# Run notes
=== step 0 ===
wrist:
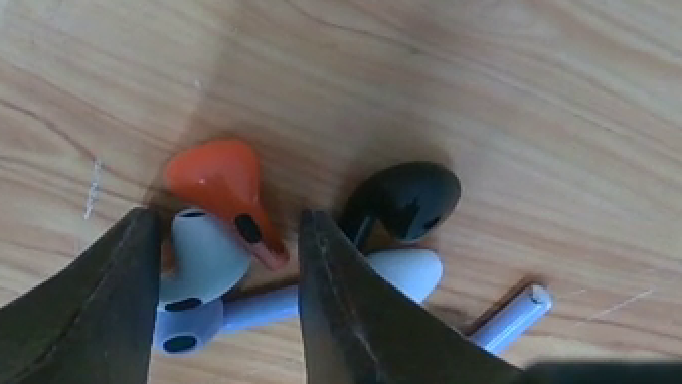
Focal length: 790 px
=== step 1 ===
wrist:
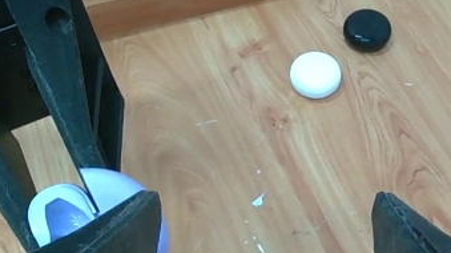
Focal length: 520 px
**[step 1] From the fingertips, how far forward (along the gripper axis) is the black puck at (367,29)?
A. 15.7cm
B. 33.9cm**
B

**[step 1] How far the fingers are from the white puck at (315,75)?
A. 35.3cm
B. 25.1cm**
A

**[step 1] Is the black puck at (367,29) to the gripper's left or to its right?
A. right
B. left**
A

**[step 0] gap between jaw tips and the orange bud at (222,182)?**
1.3cm.

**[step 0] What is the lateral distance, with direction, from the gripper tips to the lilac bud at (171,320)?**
Left by 1.1cm.

